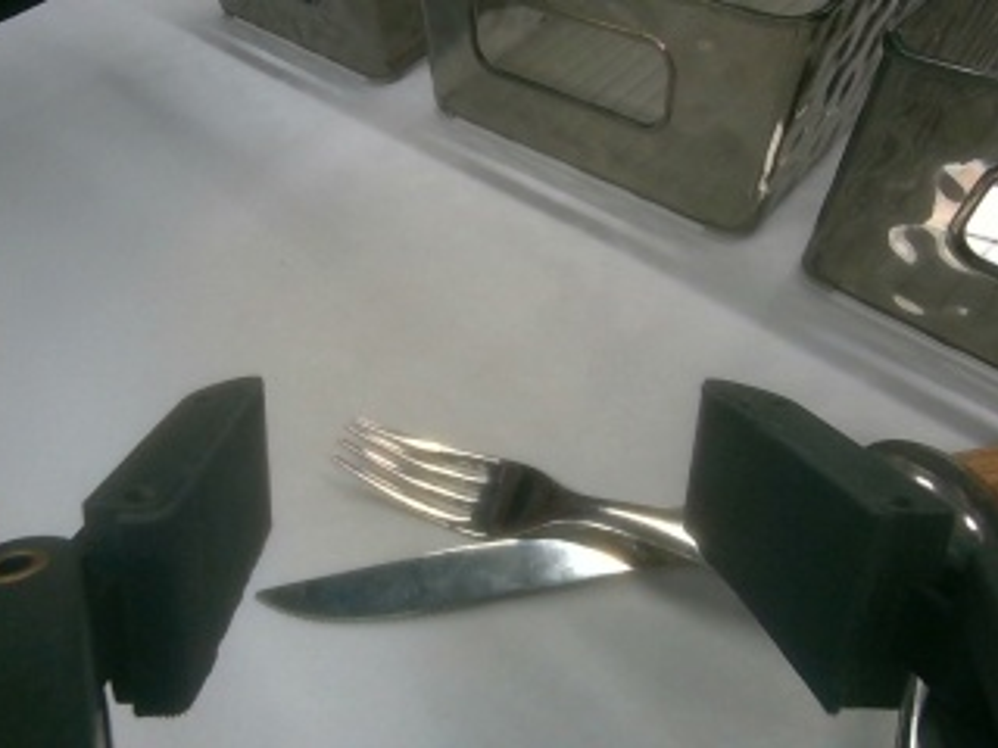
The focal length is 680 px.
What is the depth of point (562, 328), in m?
0.222
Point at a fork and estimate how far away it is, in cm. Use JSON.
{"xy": [484, 493], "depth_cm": 19.0}
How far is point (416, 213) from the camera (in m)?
0.267
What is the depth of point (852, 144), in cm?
17.9
